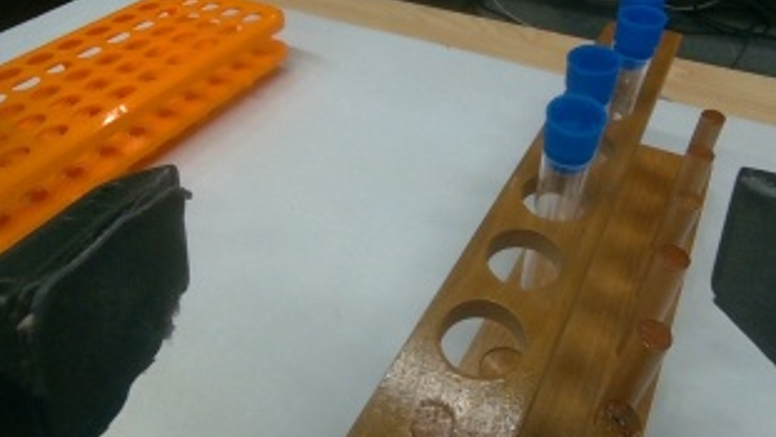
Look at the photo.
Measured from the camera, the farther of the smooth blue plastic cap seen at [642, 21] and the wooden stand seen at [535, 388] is the smooth blue plastic cap.
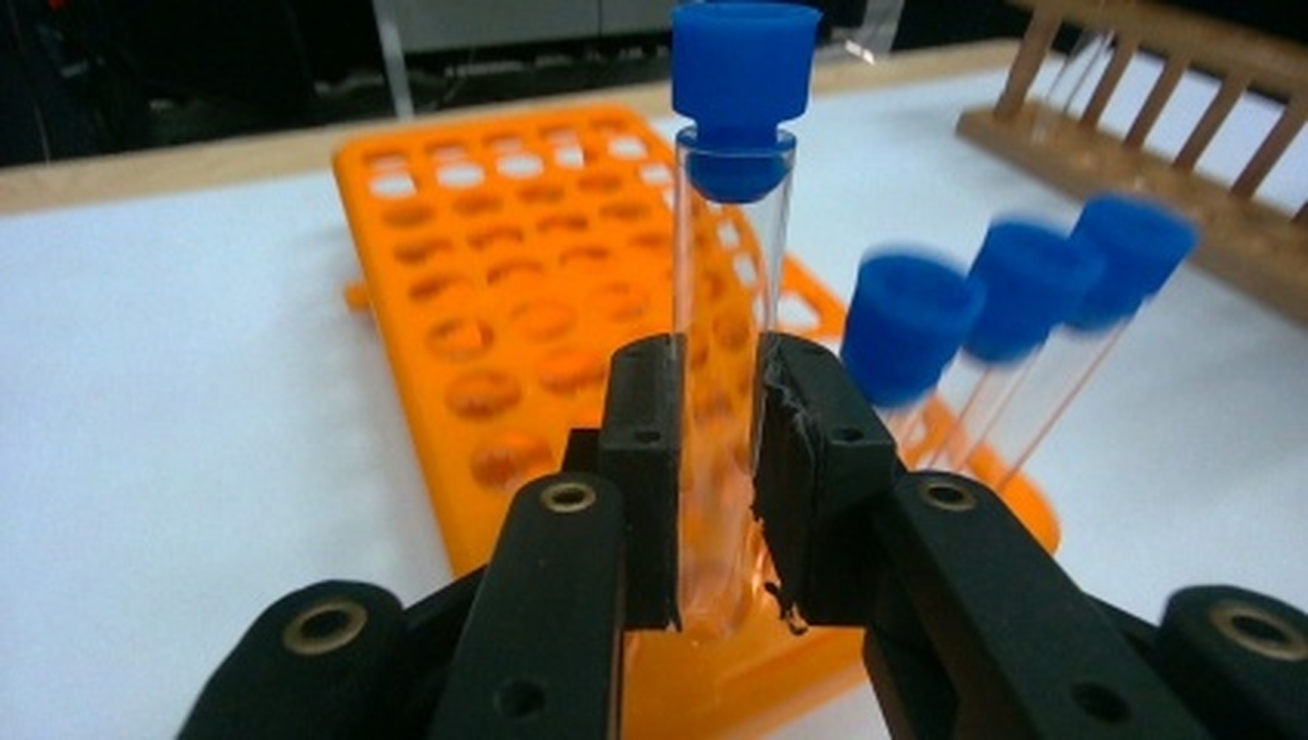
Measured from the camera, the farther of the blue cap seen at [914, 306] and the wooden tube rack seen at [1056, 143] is the wooden tube rack.
